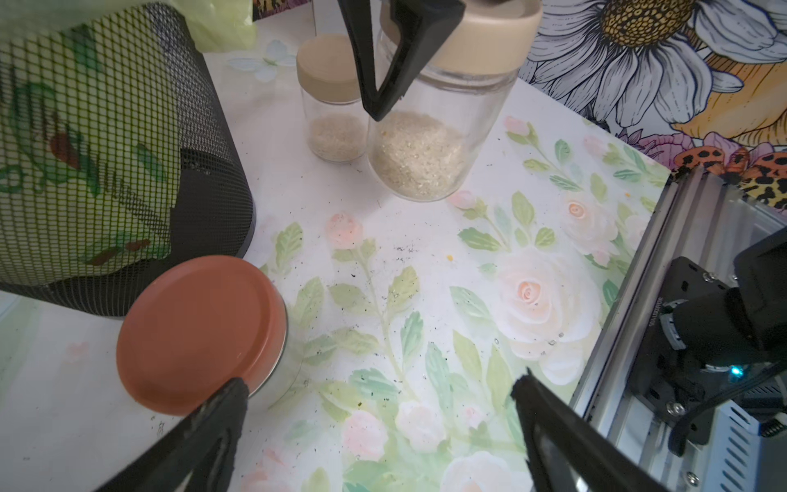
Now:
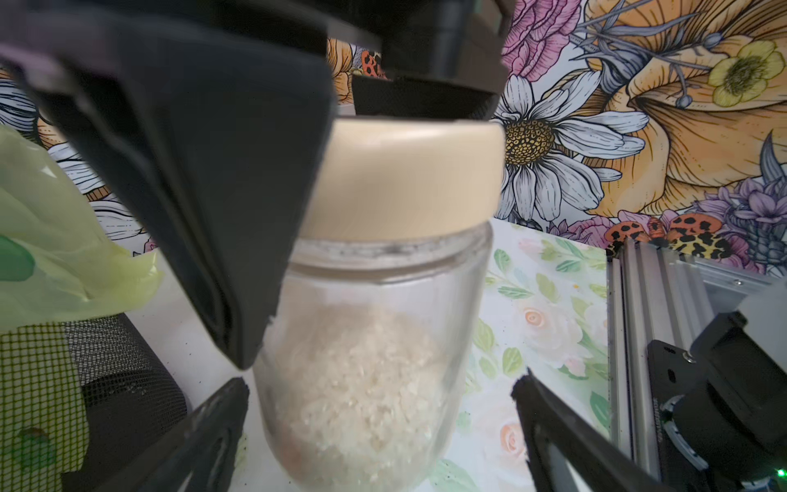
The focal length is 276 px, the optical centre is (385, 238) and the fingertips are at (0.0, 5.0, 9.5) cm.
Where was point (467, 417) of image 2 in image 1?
[494, 268]
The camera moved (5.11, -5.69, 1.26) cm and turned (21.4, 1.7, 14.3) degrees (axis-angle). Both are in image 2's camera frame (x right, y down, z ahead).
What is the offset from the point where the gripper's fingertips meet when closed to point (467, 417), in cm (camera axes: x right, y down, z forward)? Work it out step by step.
In image 1: (494, 268)
Lens distortion: small, but non-square pixels can throw off triangulation
Estimated depth ≈ 28.3 cm
Right of the camera ≈ 8.5 cm
Down from the camera ≈ 17.2 cm
From the fingertips = (right, down, depth) − fingertips = (8.5, 17.2, 28.3) − (0.0, 5.0, 9.5) = (8.5, 12.2, 18.8) cm
Between the fingers? no
